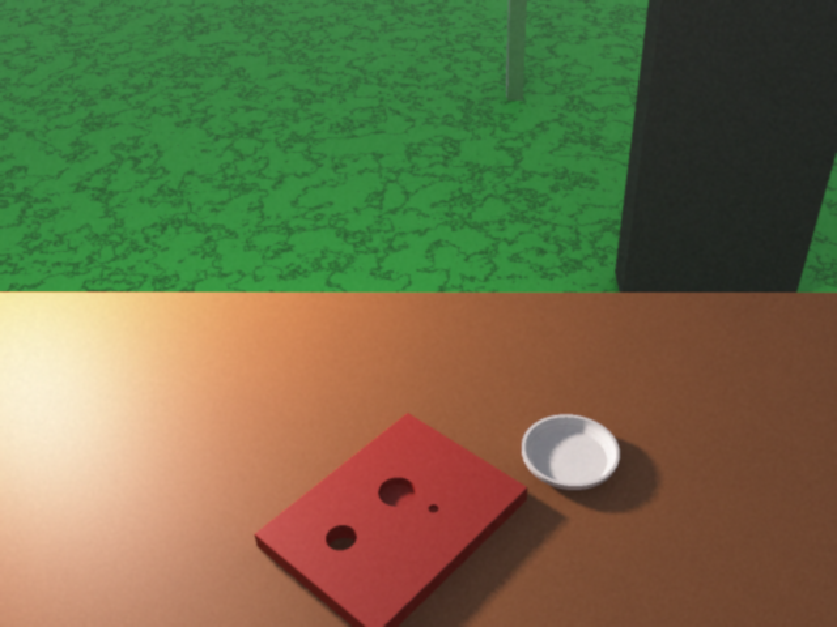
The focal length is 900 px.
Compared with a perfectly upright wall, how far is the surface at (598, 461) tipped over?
90 deg
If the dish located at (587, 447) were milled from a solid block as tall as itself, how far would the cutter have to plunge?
10 mm
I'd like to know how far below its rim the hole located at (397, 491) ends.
8 mm
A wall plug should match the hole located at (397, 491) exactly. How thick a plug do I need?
28 mm
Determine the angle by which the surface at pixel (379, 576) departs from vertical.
90 deg
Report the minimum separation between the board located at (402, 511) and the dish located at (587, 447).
16 mm
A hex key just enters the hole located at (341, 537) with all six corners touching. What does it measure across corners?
22 mm
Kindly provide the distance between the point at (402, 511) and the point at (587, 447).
159 mm
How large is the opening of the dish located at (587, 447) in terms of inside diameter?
69 mm
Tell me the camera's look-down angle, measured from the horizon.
38 deg
